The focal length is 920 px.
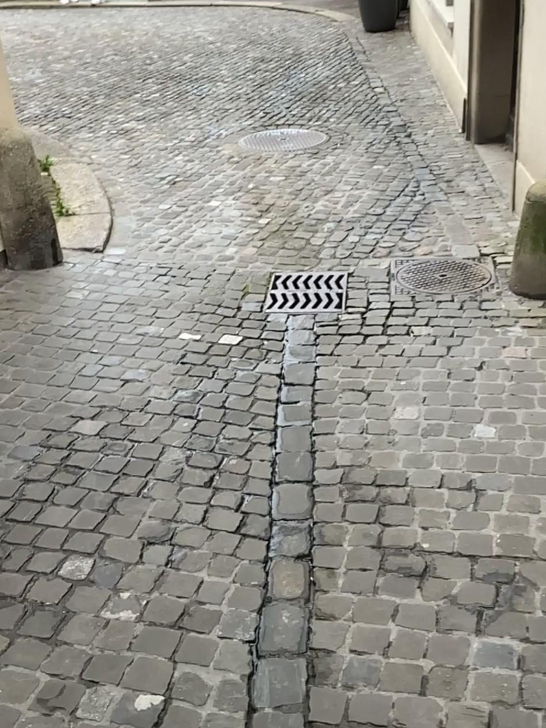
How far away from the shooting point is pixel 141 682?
216 cm

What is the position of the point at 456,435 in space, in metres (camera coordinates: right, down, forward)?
(0.61, 0.24, 3.04)

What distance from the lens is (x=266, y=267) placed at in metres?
4.65

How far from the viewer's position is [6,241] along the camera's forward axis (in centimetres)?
456

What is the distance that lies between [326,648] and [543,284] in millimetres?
2308

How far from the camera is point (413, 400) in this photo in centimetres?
329

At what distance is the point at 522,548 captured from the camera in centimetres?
247

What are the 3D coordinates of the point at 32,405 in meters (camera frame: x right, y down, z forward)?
(-0.86, 0.15, 3.38)

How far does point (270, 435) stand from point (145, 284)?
5.17ft

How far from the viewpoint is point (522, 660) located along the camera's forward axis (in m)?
2.11

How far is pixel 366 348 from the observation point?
3732mm

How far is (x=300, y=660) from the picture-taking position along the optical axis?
221 cm

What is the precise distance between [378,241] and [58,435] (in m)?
2.36

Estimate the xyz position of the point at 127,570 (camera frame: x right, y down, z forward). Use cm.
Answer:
(-39, 55, 252)

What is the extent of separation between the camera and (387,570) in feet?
8.09
